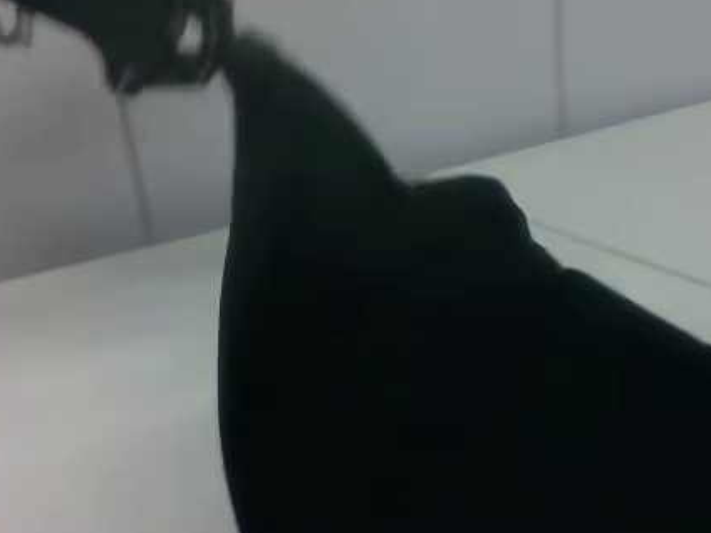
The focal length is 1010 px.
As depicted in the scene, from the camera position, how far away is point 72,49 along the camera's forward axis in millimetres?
780

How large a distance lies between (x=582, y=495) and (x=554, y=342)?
0.438ft

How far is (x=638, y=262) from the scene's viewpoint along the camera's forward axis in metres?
0.613

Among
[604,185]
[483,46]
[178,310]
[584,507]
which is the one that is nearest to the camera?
[584,507]

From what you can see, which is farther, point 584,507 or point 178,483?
point 178,483

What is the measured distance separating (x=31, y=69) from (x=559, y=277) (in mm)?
430

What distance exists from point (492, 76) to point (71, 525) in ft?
2.027

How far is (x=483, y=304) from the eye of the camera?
54.9cm

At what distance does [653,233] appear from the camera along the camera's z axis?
66.2 cm

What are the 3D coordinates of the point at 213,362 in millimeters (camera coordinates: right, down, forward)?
(-76, 52, 554)

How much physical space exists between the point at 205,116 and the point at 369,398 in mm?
426

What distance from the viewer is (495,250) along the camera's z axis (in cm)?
63.1

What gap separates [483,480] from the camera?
1.297 ft

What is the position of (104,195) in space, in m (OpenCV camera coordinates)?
(-0.197, -0.056, 0.821)

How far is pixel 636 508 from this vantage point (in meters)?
0.367

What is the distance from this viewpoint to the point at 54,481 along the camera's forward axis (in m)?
0.455

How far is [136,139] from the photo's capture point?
2.681ft

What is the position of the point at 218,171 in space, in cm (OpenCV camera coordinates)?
(-11.2, -7.8, 85.0)

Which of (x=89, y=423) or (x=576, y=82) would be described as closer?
(x=89, y=423)

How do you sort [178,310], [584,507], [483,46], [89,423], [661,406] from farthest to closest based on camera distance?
1. [483,46]
2. [178,310]
3. [89,423]
4. [661,406]
5. [584,507]

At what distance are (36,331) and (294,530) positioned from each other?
31.3cm

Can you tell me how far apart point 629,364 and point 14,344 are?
1.187ft

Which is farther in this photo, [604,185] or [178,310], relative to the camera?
[604,185]
